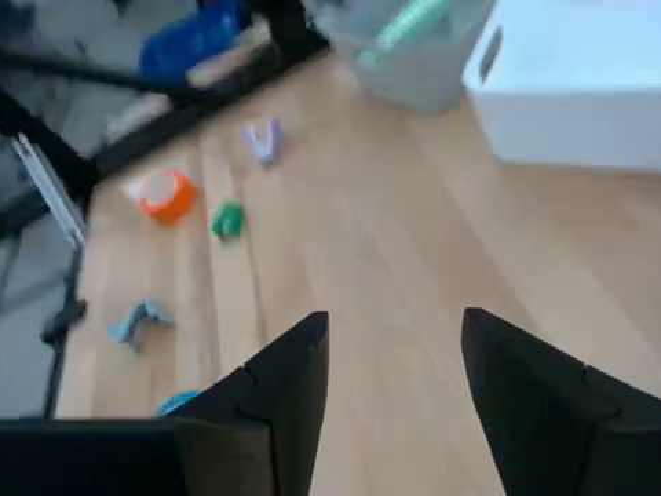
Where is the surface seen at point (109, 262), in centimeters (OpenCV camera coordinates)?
(-26.1, 1.7, 53.8)

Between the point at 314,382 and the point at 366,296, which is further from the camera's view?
the point at 366,296

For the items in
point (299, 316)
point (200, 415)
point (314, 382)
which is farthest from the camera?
point (299, 316)

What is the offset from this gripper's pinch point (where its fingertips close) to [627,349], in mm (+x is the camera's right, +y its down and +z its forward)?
(159, 41, 144)

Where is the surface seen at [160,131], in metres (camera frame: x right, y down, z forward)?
(-0.238, -0.163, 0.636)

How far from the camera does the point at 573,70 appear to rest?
0.347 m

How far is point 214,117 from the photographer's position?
631 millimetres

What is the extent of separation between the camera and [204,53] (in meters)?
2.235

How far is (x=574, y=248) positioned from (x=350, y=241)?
0.584 feet

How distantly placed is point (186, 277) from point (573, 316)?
1.160ft

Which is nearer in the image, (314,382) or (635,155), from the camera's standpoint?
(314,382)

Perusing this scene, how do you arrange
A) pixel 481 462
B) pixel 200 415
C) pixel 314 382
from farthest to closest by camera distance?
pixel 481 462 → pixel 314 382 → pixel 200 415

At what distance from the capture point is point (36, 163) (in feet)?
1.942

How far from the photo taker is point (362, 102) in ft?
1.645

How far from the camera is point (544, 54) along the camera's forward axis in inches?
13.74

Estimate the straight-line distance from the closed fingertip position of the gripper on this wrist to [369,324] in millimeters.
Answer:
233

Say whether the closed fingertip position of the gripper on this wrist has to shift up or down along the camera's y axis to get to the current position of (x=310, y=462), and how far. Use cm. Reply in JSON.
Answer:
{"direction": "down", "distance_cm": 2.1}

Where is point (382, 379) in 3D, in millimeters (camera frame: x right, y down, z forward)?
(36, 92, 309)

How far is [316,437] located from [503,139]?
314 millimetres

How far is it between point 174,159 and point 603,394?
2.042 feet

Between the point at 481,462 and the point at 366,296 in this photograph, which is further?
the point at 366,296

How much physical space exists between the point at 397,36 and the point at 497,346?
447 millimetres

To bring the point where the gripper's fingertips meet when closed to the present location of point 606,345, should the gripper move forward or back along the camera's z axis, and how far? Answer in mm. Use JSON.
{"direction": "forward", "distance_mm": 150}

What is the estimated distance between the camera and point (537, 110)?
0.300 metres

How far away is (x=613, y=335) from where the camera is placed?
10.21 inches

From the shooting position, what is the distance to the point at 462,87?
1.394 ft

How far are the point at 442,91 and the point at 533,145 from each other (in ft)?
0.390
